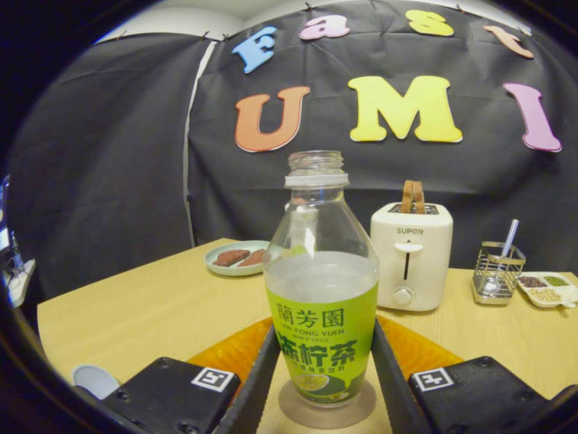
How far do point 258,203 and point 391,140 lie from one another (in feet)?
1.57

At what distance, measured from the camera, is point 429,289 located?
0.26m

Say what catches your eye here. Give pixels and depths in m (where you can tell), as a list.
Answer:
- toaster [411,255]: 0.271 m
- coaster [327,414]

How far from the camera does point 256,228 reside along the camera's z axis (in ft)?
2.52

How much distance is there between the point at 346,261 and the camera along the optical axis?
101mm

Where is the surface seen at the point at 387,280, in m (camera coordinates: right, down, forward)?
(0.145, 0.109, 0.293)

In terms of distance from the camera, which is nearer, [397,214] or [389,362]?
[389,362]

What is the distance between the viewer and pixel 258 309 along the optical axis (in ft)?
1.14

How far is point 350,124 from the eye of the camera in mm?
572

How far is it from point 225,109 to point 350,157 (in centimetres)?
59.5

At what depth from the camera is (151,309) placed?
0.33m

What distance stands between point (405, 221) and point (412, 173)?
31.4cm

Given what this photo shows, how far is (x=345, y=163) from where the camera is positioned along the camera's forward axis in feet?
1.95

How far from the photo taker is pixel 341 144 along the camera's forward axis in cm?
59.2

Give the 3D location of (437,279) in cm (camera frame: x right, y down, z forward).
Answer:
(21.5, 10.4, 25.9)

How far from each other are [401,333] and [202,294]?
0.40m

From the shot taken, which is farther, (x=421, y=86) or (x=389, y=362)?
(x=421, y=86)
